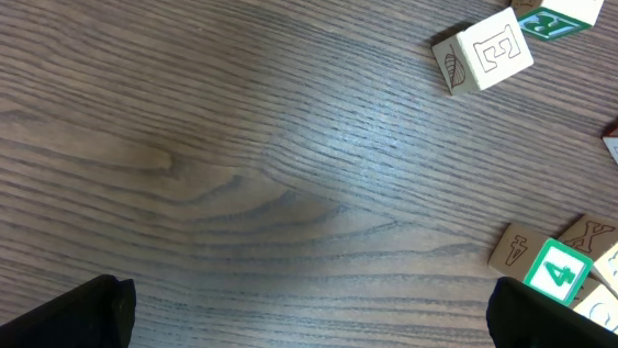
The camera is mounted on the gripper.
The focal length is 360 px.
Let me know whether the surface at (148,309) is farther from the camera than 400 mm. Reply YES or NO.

NO

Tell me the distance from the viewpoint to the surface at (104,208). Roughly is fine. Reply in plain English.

Approximately 193 mm.

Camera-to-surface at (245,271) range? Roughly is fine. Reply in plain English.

Around 204 mm.

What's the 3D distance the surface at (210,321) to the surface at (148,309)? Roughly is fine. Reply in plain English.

36 mm

